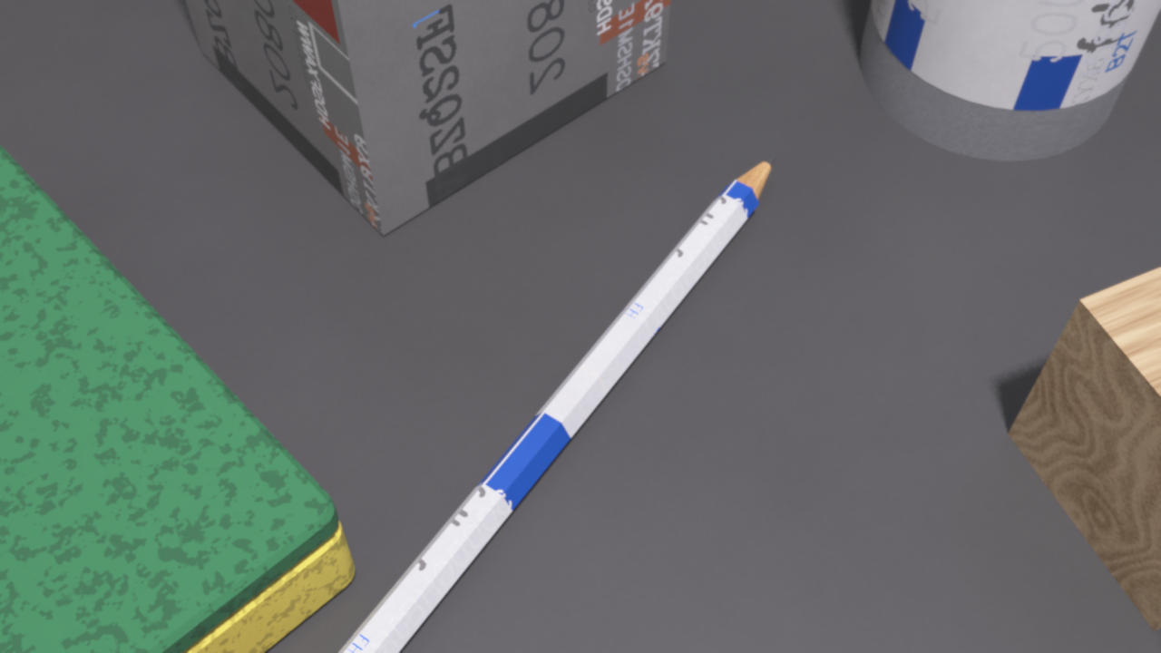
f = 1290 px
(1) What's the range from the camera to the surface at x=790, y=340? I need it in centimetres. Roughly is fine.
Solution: 24 centimeters.
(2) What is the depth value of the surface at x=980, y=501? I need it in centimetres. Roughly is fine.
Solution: 23 centimeters.
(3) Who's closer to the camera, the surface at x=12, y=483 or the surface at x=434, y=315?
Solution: The surface at x=12, y=483.
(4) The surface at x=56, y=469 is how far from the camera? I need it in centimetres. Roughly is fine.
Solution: 20 centimeters.
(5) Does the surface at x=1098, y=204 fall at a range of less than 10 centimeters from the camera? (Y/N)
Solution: N.
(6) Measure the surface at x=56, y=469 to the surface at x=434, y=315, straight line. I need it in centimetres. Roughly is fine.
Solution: 8 centimeters.
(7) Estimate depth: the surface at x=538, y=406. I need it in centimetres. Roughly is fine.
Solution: 24 centimeters.
